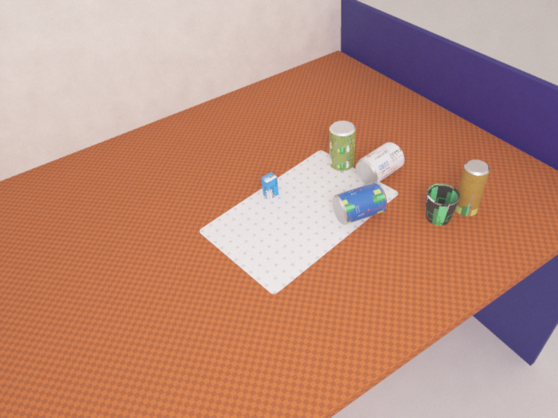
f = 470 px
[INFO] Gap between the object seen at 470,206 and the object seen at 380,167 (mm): 166 mm
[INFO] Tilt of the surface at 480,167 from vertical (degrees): 90 degrees
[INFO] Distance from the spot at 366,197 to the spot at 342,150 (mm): 180 mm
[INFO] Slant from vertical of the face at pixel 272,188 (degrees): 0 degrees
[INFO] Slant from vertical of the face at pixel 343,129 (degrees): 89 degrees
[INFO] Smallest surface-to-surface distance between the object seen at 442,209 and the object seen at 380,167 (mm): 129 mm
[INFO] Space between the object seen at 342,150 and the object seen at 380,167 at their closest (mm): 29 mm
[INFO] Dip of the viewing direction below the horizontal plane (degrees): 44 degrees
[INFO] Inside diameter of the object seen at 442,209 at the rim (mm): 66 mm
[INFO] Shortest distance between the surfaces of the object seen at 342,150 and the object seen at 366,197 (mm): 121 mm
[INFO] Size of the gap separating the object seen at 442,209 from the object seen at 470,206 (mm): 9 mm
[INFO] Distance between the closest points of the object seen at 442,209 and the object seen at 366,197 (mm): 87 mm
